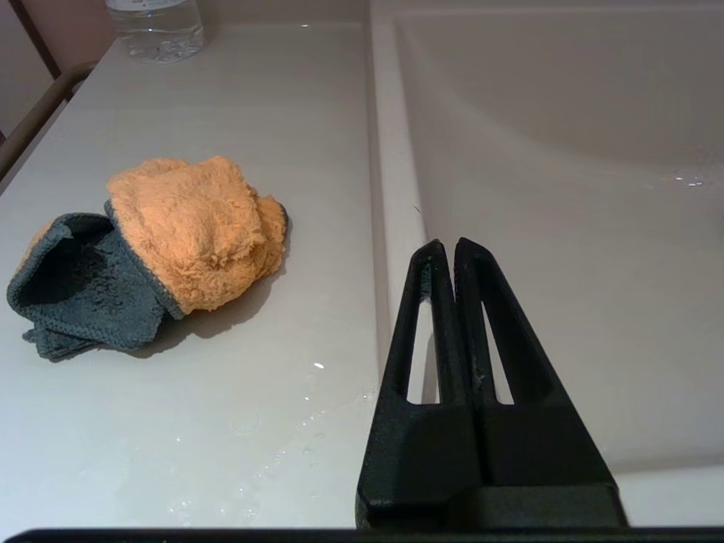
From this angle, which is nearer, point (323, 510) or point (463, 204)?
point (323, 510)

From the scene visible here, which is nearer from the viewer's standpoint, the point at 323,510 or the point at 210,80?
the point at 323,510

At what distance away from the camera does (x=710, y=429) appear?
0.768ft

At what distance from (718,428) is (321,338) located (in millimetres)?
209

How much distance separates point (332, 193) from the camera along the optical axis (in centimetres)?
30.0

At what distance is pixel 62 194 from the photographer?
30.6 centimetres

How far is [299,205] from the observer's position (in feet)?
0.962

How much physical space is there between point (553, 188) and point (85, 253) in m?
0.310

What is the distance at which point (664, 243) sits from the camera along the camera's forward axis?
1.076 feet

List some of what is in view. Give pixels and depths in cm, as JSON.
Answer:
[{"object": "counter", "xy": [150, 422], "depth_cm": 20.5}, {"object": "towel", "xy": [187, 229], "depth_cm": 20.6}, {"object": "sink basin", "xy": [602, 151], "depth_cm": 39.0}]

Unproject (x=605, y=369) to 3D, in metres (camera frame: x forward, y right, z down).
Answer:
(0.260, 0.136, 0.055)

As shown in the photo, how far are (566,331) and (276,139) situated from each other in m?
0.228

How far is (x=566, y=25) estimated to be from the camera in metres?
0.348

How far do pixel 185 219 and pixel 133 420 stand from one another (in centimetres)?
8.5

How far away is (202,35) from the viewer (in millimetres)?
441

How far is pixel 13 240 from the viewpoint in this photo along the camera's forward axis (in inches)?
11.03

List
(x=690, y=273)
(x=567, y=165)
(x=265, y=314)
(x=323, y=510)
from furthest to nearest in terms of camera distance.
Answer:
(x=567, y=165), (x=690, y=273), (x=265, y=314), (x=323, y=510)

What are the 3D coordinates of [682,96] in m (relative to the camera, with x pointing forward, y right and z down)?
(0.367, 0.256, -0.140)
